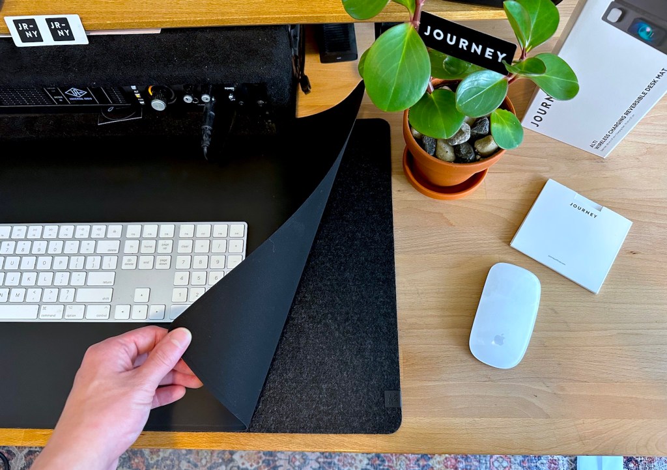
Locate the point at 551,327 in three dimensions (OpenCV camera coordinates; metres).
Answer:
(0.27, 0.11, 0.55)

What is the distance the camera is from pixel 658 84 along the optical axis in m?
0.50

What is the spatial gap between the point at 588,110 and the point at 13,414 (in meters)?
0.80

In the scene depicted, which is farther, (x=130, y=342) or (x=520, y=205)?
(x=520, y=205)

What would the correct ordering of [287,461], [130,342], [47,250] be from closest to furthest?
[130,342]
[47,250]
[287,461]

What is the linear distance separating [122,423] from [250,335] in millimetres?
157

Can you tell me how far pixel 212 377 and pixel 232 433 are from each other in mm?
88

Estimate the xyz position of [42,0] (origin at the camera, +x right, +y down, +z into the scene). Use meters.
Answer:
(-0.33, -0.27, 0.51)

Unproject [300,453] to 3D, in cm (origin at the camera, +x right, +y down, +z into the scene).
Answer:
(-8, 54, 111)

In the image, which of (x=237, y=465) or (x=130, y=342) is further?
(x=237, y=465)

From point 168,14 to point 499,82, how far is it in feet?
1.23

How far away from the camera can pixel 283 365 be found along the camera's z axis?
55 cm

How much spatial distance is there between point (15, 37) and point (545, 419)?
0.76 m

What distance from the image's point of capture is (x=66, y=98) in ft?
2.02

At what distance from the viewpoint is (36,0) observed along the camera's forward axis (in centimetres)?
51

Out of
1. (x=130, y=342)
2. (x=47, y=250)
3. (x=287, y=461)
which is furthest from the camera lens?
(x=287, y=461)

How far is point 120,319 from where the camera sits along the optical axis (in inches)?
21.9

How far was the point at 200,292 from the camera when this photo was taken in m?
0.56

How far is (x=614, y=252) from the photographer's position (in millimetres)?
577

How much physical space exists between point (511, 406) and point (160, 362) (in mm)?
400

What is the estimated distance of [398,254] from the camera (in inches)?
23.5

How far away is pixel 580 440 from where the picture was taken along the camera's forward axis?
51 centimetres

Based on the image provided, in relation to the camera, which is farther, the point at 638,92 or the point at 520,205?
the point at 520,205
